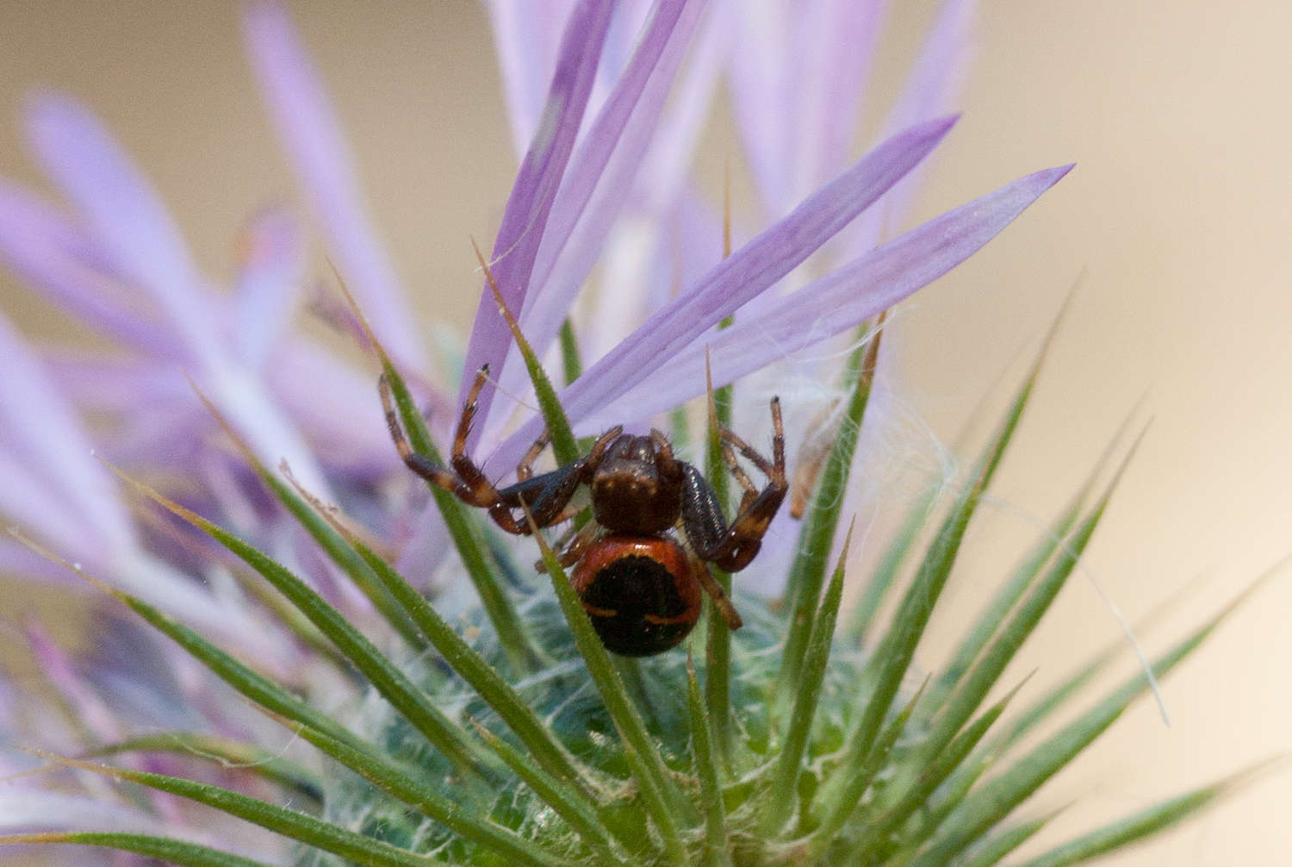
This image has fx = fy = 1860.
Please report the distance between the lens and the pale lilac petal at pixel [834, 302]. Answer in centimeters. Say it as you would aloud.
Five centimetres.
